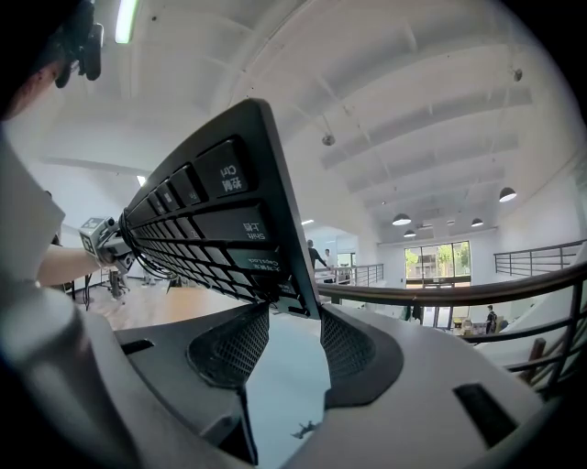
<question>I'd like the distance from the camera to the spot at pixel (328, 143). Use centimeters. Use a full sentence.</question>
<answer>The spot at pixel (328, 143) appears at a camera distance of 186 centimeters.</answer>
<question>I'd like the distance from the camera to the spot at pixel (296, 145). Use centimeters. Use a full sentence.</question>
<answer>The spot at pixel (296, 145) appears at a camera distance of 297 centimeters.</answer>
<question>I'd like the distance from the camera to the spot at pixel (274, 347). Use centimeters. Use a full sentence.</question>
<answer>The spot at pixel (274, 347) appears at a camera distance of 56 centimeters.</answer>
